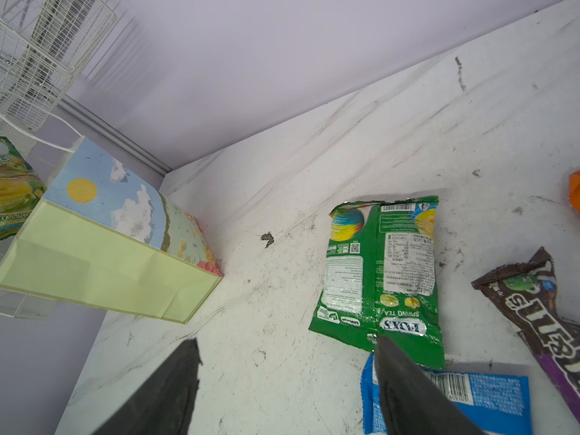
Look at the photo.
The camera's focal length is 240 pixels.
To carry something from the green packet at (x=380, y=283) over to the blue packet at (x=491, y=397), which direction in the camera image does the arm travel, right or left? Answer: right
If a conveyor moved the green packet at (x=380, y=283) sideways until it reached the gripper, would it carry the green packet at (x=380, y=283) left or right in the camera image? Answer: left
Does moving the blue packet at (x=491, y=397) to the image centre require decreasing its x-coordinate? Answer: yes
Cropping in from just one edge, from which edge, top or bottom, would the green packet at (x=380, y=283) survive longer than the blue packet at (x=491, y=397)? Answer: bottom
